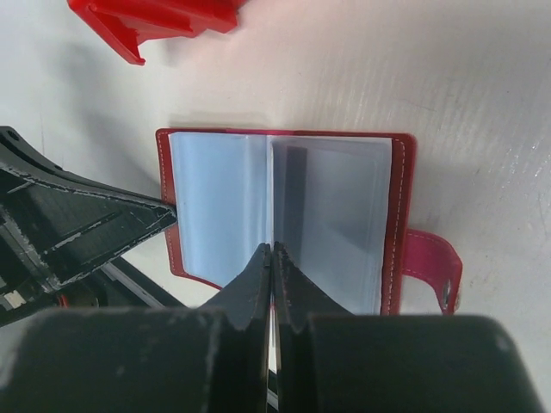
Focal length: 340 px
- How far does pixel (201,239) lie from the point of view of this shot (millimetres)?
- Estimated at 212 mm.
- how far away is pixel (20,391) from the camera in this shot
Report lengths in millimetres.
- Depth: 29 mm.
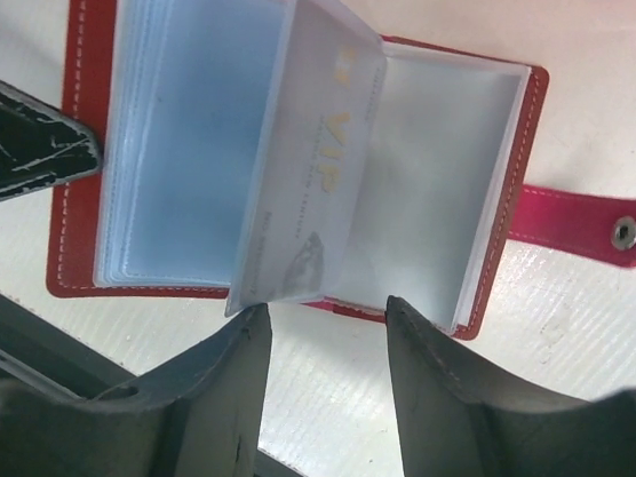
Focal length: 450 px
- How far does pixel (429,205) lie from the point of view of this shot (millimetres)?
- Estimated at 164 mm.
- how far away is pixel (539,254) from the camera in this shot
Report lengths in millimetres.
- Depth: 168 mm.
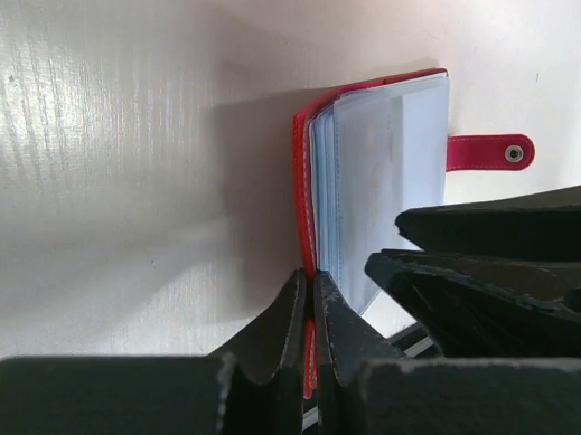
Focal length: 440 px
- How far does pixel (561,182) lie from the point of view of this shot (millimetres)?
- Estimated at 447 mm.
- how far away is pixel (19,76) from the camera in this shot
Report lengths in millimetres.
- Depth: 109 mm.
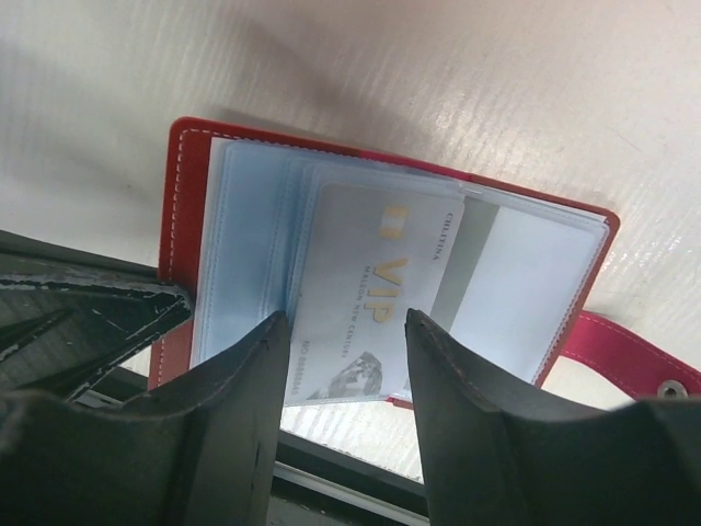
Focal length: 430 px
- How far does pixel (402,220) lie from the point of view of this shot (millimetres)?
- Estimated at 146 mm.
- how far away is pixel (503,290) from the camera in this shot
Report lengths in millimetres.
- Depth: 167 mm.
